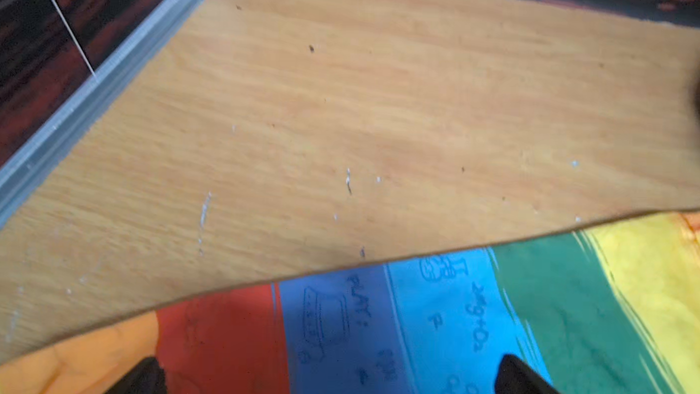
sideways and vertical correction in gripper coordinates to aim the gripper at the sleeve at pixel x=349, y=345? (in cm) 1.5 centimetres to the right, 4.1 centimetres down
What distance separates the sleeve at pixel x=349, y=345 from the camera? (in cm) 14.8 centimetres
